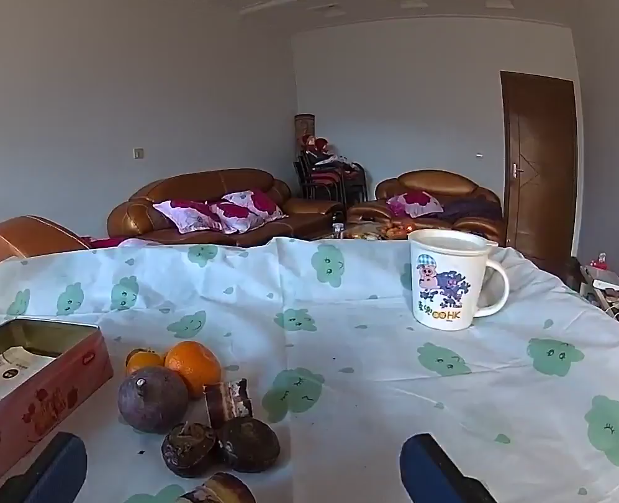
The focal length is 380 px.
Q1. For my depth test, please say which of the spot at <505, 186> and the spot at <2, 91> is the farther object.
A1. the spot at <505, 186>

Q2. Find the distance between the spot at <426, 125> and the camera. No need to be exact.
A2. approximately 421 cm

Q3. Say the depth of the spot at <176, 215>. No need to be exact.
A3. approximately 264 cm

